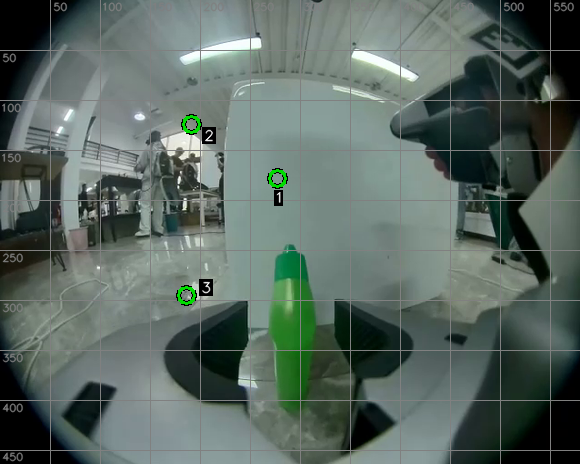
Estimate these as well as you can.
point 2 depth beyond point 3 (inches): 96.2
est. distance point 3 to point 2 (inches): 185.8
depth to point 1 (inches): 9.7
